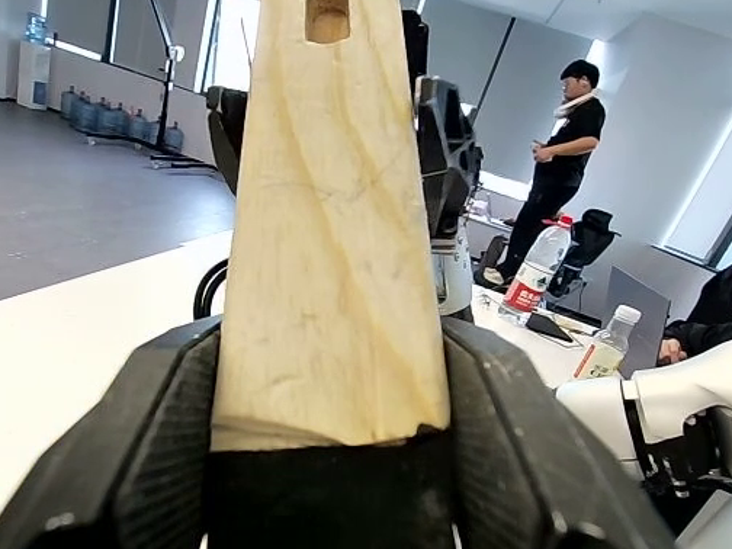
**Of point (728, 466) and point (221, 392), which one is farther from the camera?**
point (728, 466)

**For this image, determine the depth of point (176, 382).**
2.5 inches

**Length of the straight line joining point (221, 392) and point (288, 193)?**
1.6 inches

**How far would I have to move to get from point (728, 466) to point (176, 382) in a straight line?**
13.4 inches

**Length of the straight line joining point (320, 127) and point (350, 247)?**
1.1 inches

**How much distance separates the camera from point (288, 193)?**
3.4 inches

